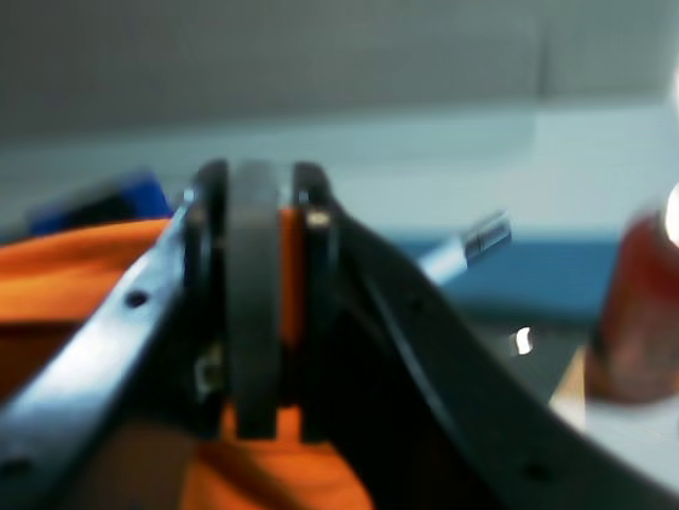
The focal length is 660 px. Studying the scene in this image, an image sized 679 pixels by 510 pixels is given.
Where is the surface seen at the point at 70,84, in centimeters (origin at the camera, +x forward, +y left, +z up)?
(53.7, 22.8, 14.4)

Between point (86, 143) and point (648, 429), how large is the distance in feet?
1.654

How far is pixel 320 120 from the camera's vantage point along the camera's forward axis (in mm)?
566

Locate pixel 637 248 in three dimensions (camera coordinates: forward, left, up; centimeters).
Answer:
(31.9, -13.5, 0.3)

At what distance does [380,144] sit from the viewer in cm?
55.7

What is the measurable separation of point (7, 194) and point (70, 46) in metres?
0.169

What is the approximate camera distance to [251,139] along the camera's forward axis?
22.82 inches

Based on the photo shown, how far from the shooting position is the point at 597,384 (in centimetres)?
43.2

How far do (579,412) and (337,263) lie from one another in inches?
14.99

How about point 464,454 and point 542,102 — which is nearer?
point 464,454

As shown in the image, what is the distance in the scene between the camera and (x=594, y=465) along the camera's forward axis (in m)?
0.062

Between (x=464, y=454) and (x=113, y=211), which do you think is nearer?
(x=464, y=454)

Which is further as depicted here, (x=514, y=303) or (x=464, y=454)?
(x=514, y=303)

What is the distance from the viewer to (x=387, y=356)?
0.078 meters

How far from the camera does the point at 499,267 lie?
0.490 meters

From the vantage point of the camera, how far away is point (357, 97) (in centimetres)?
54.2

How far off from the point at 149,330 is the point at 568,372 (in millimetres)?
413

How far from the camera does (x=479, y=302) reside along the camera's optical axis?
1.572ft

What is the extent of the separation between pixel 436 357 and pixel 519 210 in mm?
456

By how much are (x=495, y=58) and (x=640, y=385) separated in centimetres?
25.0

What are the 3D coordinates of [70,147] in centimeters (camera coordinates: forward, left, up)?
(60.6, 25.6, 10.2)
